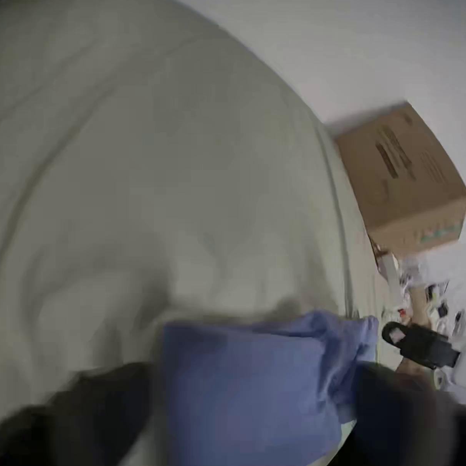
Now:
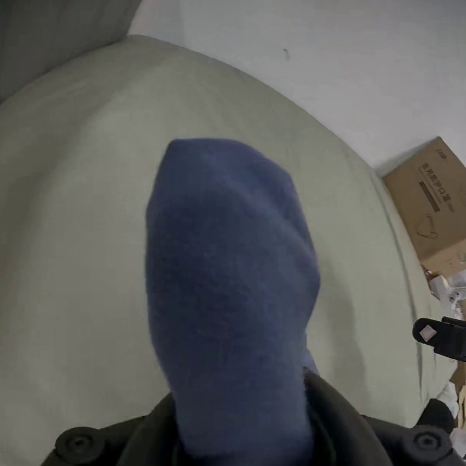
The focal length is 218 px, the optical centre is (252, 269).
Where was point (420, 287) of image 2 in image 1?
[364, 258]
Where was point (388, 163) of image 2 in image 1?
[343, 121]
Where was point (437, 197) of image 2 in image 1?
[396, 163]
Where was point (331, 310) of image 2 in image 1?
[108, 235]
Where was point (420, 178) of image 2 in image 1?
[379, 141]
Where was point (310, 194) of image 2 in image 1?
[176, 80]
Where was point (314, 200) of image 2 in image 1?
[180, 87]
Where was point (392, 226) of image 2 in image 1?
[334, 178]
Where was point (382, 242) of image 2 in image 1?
[311, 182]
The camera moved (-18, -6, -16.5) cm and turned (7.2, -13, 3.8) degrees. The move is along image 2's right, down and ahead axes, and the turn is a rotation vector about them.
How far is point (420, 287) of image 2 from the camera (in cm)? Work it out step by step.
Match in image 1: (364, 258)
Lens distortion: too large to triangulate
Depth ≈ 69.8 cm
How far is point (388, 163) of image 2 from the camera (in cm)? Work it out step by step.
Match in image 1: (343, 121)
Lens distortion: too large to triangulate
Depth ≈ 104.2 cm
